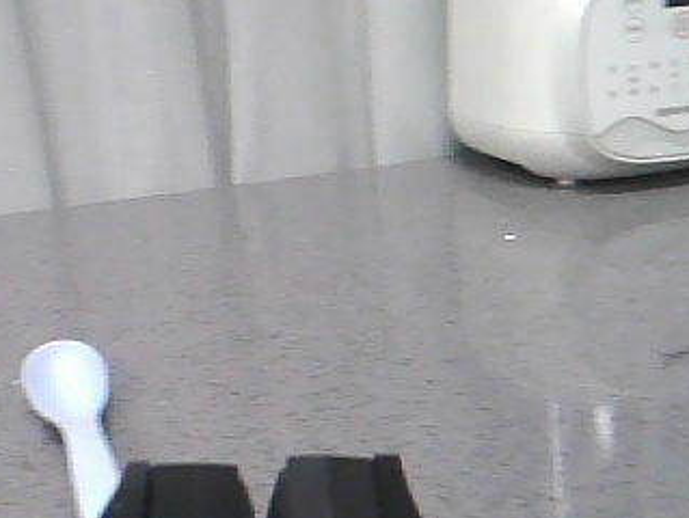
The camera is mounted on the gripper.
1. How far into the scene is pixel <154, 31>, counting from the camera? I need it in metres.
Approximately 0.819 metres.
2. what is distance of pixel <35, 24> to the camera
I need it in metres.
Estimated at 0.813 metres.
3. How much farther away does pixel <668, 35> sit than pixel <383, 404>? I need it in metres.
Around 0.274 metres deeper.
